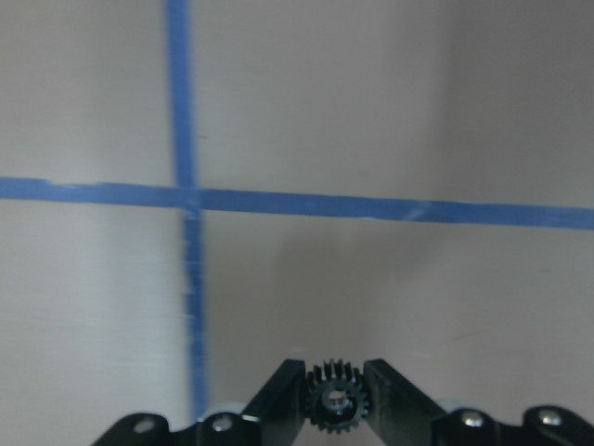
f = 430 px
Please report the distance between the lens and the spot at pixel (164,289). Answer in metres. ~0.210 m
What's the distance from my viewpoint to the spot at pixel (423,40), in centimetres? ~18.0 cm
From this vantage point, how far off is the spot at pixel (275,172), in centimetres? ~19.5 cm
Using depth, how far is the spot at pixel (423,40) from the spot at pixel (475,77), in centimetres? ~2.7 cm
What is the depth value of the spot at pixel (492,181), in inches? ~7.6 in
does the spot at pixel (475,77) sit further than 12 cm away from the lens yes
